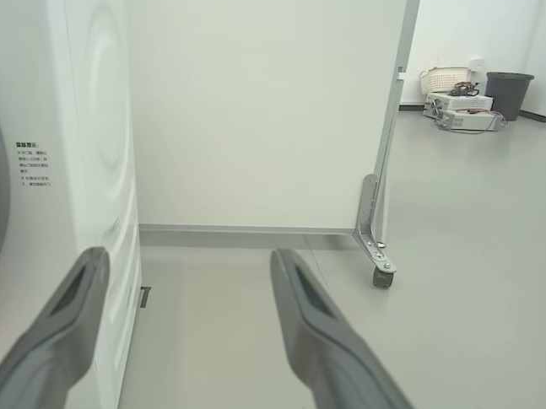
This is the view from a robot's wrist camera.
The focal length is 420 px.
In this image, the depth of the castor near (x=380, y=273) is roughly 104.5cm.
The dark bin near (x=510, y=91) lies at roughly 370.7cm from the camera.
Of point (x=441, y=55) and point (x=45, y=148), the more remote from the camera is point (x=441, y=55).
